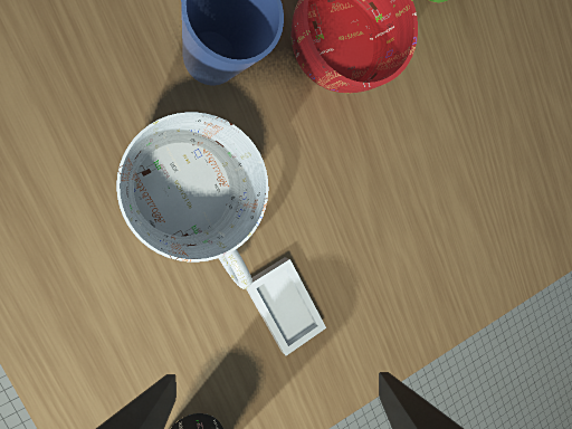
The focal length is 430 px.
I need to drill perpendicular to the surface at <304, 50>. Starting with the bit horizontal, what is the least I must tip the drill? 3°.
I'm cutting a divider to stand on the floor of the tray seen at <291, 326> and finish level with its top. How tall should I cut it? 0.8 centimetres.
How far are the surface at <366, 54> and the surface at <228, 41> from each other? 13.6 centimetres.
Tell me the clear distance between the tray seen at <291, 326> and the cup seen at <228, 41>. 16.2 centimetres.
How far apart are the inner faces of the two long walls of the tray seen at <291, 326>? 3.3 centimetres.
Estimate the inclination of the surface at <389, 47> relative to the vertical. 13°.
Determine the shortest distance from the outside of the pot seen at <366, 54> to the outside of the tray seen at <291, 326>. 15.5 centimetres.
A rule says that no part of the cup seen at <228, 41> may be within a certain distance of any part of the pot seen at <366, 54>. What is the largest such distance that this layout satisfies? 3.8 centimetres.
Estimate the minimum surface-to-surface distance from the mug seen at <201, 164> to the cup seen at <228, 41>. 3.5 centimetres.
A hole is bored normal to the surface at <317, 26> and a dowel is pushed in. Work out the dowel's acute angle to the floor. 90°.
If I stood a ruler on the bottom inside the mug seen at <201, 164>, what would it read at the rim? 9.0 centimetres.
